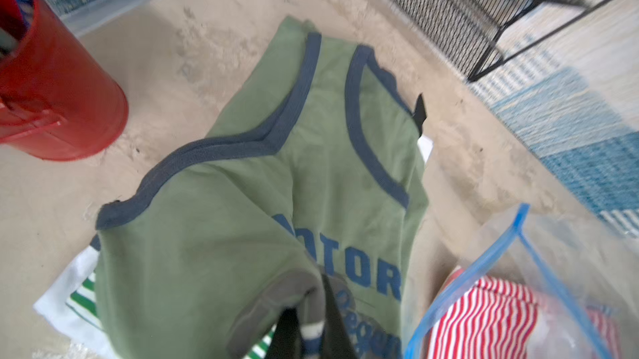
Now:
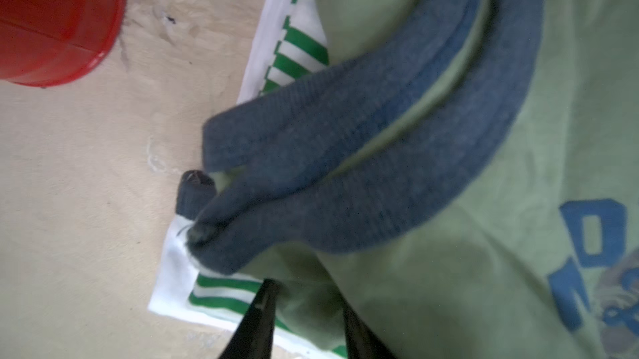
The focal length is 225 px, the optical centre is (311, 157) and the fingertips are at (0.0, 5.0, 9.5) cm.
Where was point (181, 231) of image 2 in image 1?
[86, 258]
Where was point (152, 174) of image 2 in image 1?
[81, 222]
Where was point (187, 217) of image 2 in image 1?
[96, 249]
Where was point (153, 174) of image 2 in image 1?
[81, 222]
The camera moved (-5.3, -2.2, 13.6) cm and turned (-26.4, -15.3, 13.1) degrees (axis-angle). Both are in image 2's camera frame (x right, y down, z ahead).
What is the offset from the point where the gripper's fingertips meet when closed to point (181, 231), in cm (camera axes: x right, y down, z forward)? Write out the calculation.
In image 1: (86, 258)
Lens distortion: small
Corrected for the turn = (86, 258) rotated by (26.4, 15.3, -13.1) degrees = (208, 171)
Parallax in y = 171 − 231 = -60 px
Pixels from centre = 171 − 157 = 14 px
Depth = (focal length × move down − pixels from centre × move ahead) / parallax = (225 × (-2.2) − 14 × 13.6) / (-60) = (-495 − 190.4) / (-60) = -685.4 / (-60) = 11.4 cm
Right of the camera ≈ -6.6 cm
Down from the camera ≈ 3.5 cm
Offset = (right, down, depth) − fingertips = (-6.6, 3.5, 11.4) − (0.0, 5.0, 9.5) = (-6.6, -1.5, 1.9) cm
Between the fingers? no
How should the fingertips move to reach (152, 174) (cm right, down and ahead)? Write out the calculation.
In image 1: (81, 222)
Lens distortion: small
Corrected for the turn = (81, 222) rotated by (26.4, 15.3, -13.1) degrees = (192, 148)
Parallax in x = 192 − 152 = 40 px
Pixels from centre = 192 − 311 = -119 px
Depth = (focal length × move right − pixels from centre × move ahead) / parallax = (225 × (-5.3) − (-119) × 13.6) / 40 = (-1192.5 − (-1618.4)) / 40 = 425.9 / 40 = 10.6 cm
Right of the camera = (x − centre x) × depth / focal length = (152 − 311) × 10.6 / 225 = -7.5 cm
Down from the camera = (y − centre y) × depth / focal length = (174 − 157) × 10.6 / 225 = 0.8 cm
Offset = (right, down, depth) − fingertips = (-7.5, 0.8, 10.6) − (0.0, 5.0, 9.5) = (-7.5, -4.2, 1.1) cm
Between the fingers? no
